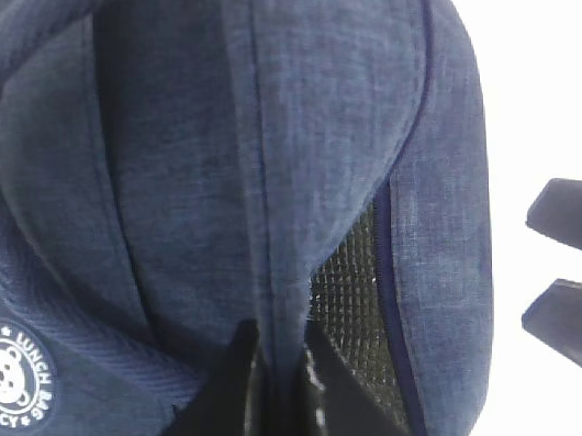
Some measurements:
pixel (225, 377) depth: 91 mm
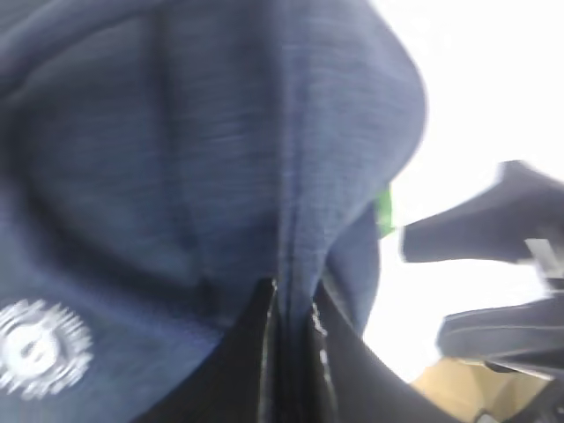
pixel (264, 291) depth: 107 mm
